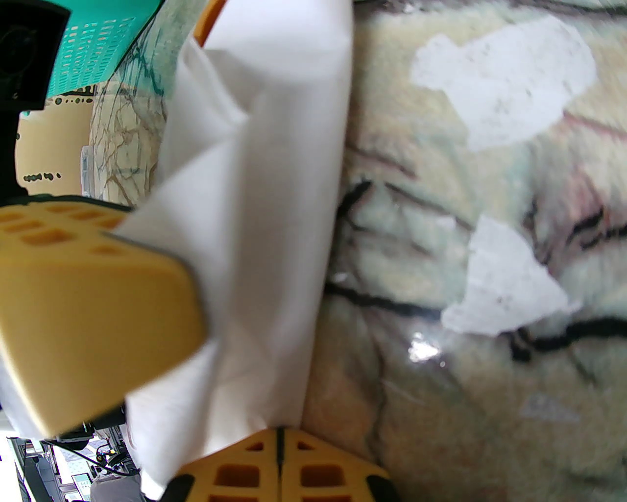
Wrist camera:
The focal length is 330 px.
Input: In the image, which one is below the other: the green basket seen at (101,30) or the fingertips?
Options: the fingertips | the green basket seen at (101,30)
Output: the fingertips
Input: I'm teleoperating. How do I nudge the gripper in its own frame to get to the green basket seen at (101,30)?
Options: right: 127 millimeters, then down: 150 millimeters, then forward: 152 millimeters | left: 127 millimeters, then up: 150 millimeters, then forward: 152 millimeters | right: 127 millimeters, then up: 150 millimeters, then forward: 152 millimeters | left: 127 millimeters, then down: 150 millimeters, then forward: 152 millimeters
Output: left: 127 millimeters, then up: 150 millimeters, then forward: 152 millimeters
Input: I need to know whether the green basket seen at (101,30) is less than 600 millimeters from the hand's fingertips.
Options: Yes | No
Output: Yes
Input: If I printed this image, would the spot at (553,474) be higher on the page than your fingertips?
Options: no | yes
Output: no
